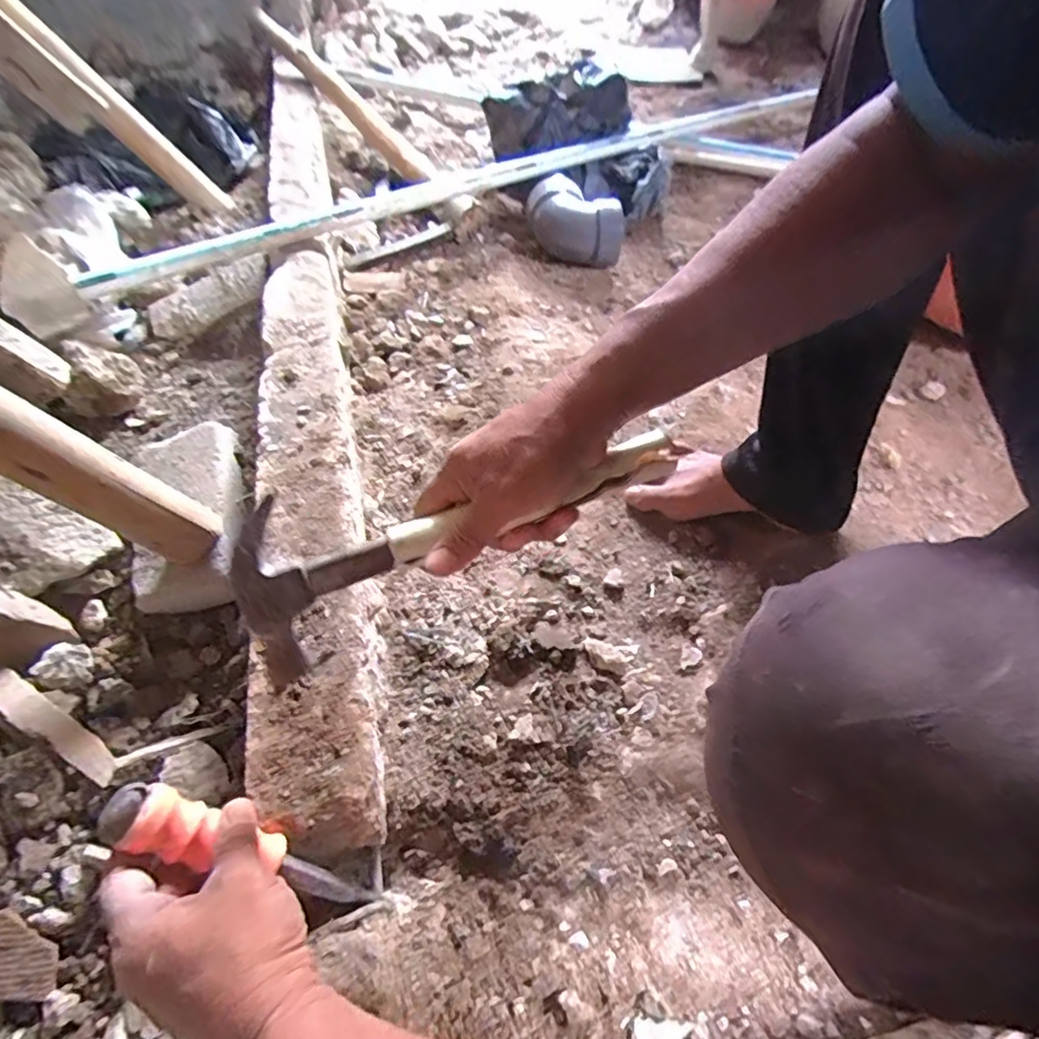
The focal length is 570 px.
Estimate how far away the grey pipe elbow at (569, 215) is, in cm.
91.6
